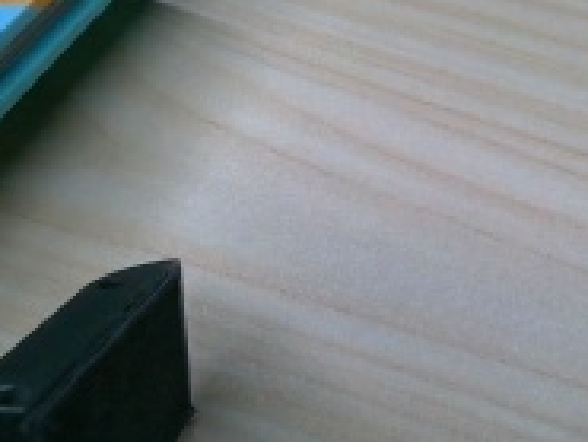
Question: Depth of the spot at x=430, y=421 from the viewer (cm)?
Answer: ~9.7 cm.

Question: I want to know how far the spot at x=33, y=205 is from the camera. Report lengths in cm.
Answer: ~12.6 cm.

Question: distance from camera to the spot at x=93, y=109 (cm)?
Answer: ~13.6 cm.

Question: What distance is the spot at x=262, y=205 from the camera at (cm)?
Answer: ~12.1 cm.

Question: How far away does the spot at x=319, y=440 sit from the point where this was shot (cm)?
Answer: ~9.8 cm.

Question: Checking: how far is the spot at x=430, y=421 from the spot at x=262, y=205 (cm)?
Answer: ~4.6 cm.

